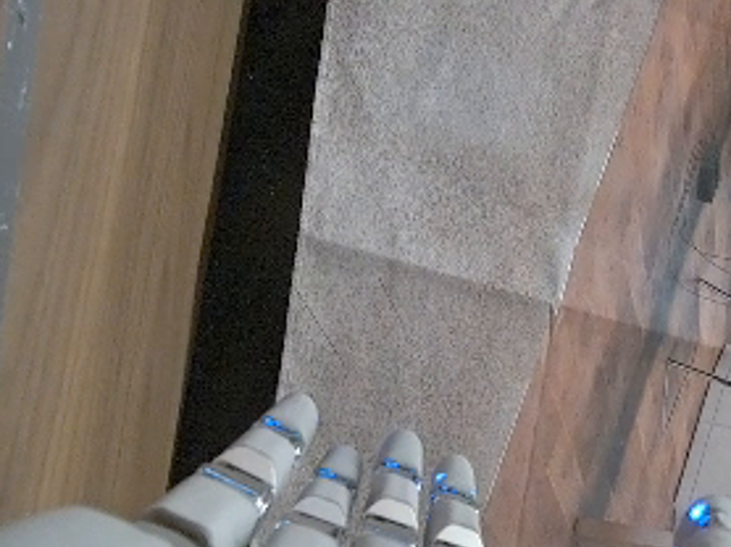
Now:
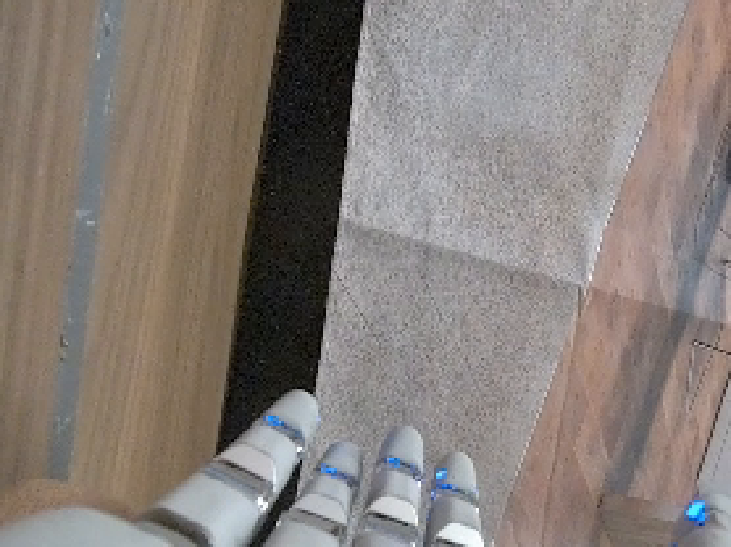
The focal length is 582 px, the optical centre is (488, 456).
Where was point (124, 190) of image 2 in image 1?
[48, 194]
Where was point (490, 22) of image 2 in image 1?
[456, 36]
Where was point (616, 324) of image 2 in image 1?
[589, 344]
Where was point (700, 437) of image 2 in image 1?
[676, 459]
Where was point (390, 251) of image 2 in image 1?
[353, 267]
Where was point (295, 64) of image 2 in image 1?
[255, 75]
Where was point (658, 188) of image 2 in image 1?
[629, 205]
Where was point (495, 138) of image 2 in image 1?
[462, 152]
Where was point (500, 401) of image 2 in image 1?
[470, 422]
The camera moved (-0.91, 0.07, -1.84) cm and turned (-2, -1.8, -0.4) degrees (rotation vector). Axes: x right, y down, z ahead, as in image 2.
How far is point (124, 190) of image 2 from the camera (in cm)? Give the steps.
In image 1: (48, 194)
Lens distortion: small, but non-square pixels can throw off triangulation
Depth ≈ 24.7 cm
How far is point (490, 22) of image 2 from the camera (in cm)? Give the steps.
In image 1: (456, 36)
Lens distortion: small, but non-square pixels can throw off triangulation
Depth ≈ 41.8 cm
